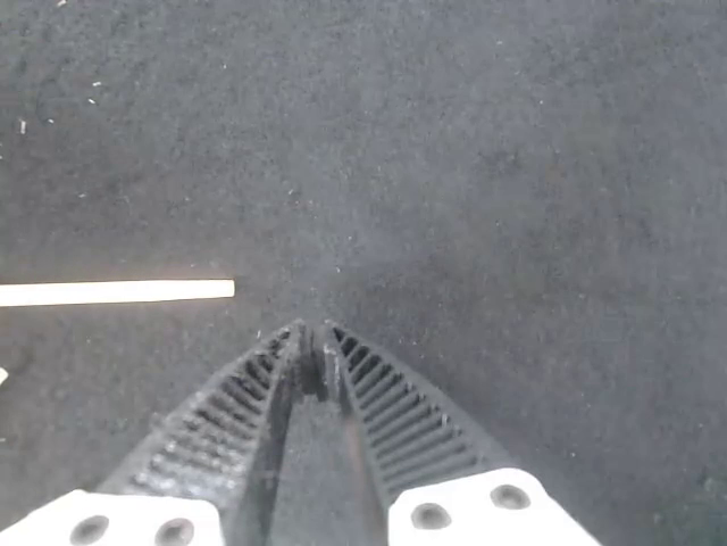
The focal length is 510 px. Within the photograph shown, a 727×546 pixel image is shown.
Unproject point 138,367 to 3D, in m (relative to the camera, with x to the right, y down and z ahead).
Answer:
(-0.063, 0.029, 0.148)

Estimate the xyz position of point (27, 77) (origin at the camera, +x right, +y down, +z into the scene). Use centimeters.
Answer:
(-10.2, -5.8, 16.0)

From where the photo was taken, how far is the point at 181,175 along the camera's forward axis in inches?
6.10

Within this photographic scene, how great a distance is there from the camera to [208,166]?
0.509 ft

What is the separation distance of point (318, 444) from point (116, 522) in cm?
7.7

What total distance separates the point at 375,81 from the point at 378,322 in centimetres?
7.3

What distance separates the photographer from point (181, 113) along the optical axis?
0.516 ft

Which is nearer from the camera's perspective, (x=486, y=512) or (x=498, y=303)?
(x=486, y=512)

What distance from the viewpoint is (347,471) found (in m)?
0.144

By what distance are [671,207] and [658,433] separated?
0.213ft

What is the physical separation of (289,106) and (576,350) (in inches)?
4.36

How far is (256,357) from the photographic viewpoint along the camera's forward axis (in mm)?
112

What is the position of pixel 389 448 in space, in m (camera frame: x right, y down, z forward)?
(0.006, 0.032, 0.089)

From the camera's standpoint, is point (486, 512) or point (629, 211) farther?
point (629, 211)

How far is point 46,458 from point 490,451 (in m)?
0.127

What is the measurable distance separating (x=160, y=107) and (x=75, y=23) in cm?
4.0

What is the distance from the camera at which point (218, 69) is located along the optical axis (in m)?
0.159

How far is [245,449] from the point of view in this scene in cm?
8.7

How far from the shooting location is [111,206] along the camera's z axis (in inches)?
6.07

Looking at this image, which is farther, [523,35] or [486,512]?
[523,35]

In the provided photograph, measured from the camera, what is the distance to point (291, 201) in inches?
6.04
